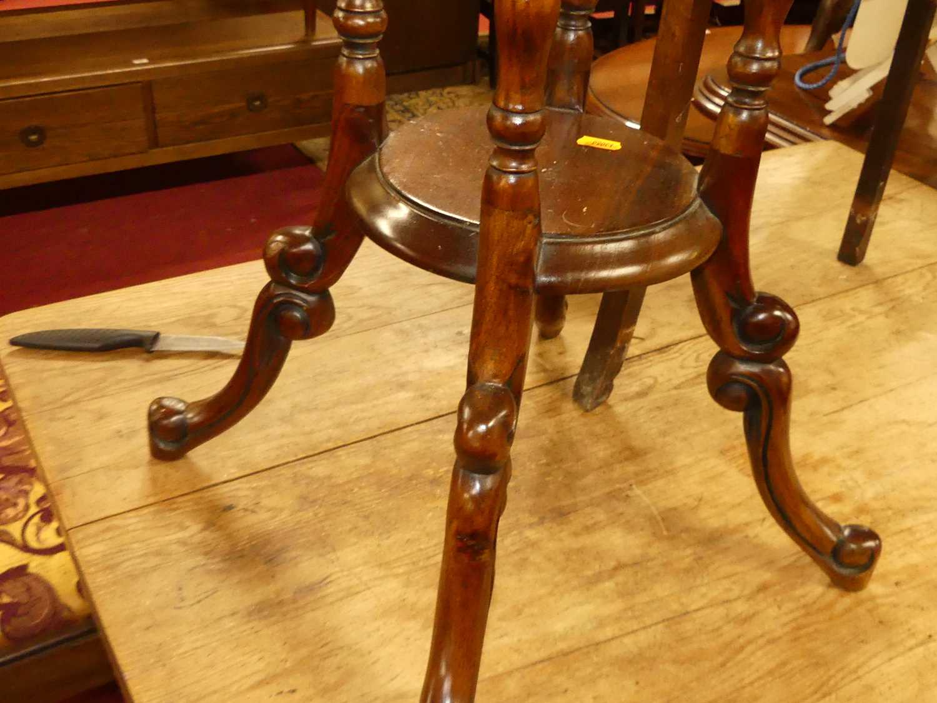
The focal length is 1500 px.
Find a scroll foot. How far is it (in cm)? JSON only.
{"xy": [779, 470], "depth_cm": 95.6}
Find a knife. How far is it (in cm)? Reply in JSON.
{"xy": [123, 341], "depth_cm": 116.0}
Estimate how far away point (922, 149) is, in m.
1.633
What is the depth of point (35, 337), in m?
1.156
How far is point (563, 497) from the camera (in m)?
1.047
